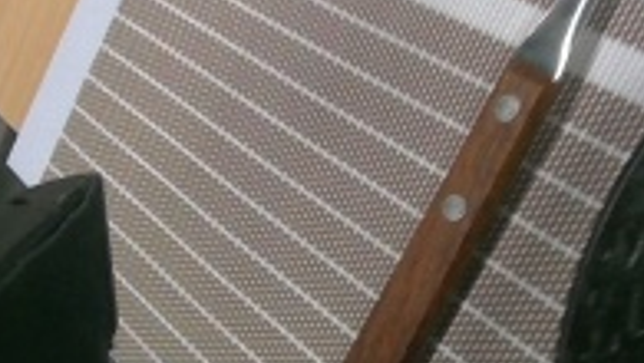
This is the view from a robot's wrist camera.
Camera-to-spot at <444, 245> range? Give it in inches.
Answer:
6.8 inches
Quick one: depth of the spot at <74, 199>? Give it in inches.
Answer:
3.5 inches
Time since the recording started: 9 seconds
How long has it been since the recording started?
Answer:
It has been 9 seconds since the recording started.
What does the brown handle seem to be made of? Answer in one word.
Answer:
Wood
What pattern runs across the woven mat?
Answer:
Thin white stripes
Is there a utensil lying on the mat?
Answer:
Yes, a utensil is lying on the mat.
